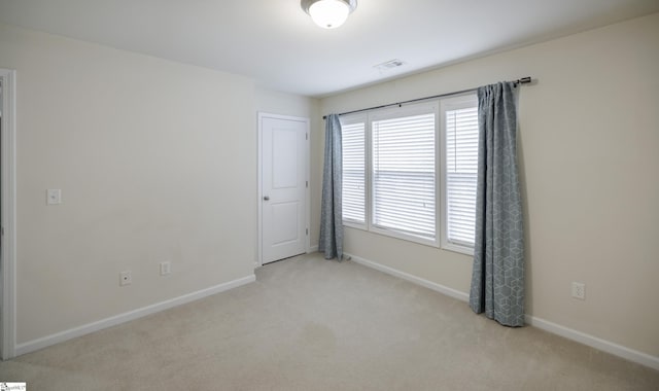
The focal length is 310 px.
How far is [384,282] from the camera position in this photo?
3.77 m

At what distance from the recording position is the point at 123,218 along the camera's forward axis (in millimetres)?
2865

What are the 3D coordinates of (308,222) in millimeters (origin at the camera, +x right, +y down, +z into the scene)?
(-334, 432, 4949)

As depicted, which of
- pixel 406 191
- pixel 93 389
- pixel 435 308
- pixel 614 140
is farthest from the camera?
pixel 406 191

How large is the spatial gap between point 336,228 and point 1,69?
368cm

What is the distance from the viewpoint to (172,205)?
125 inches

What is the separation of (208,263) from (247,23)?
2445mm

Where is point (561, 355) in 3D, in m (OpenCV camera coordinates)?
(1.73, 1.20, 2.34)

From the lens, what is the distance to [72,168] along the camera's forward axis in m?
2.60

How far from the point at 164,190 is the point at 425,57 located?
2.88 meters

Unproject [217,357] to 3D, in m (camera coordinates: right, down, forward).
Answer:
(-0.83, 1.20, 2.32)

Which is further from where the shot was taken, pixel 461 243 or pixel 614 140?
pixel 461 243

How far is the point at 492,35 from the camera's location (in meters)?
2.52

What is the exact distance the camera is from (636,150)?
225cm

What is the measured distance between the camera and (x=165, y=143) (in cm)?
311

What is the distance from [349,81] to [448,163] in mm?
1586

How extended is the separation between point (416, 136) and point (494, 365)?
238 centimetres

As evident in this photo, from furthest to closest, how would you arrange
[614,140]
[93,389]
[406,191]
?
1. [406,191]
2. [614,140]
3. [93,389]

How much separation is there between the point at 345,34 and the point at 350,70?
95 centimetres

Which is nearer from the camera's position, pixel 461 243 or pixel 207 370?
pixel 207 370

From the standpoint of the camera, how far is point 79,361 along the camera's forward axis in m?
2.27

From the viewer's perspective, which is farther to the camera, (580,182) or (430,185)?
(430,185)

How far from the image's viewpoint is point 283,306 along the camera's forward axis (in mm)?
3162
